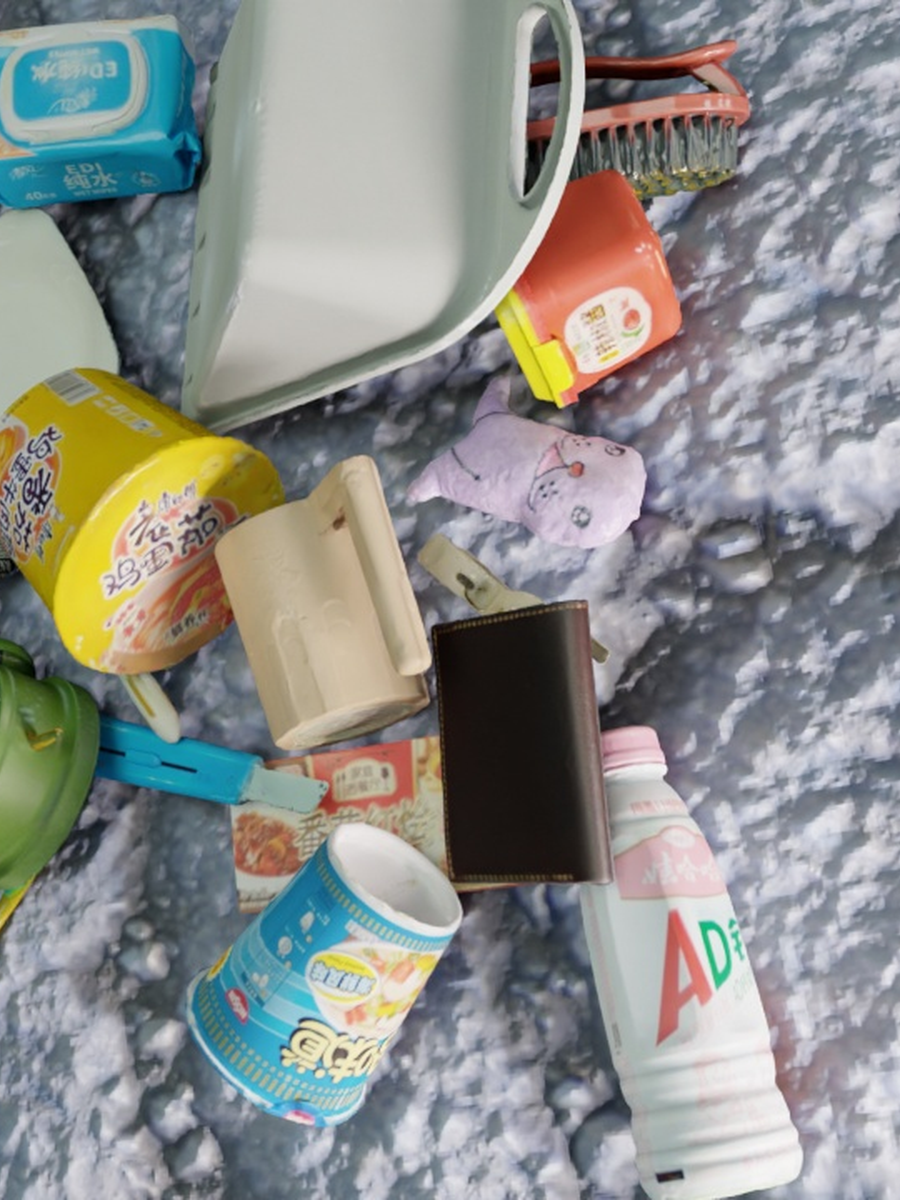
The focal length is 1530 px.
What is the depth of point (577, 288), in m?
0.680
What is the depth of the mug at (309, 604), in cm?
73.3
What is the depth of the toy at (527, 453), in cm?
73.9
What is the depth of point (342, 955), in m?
0.647
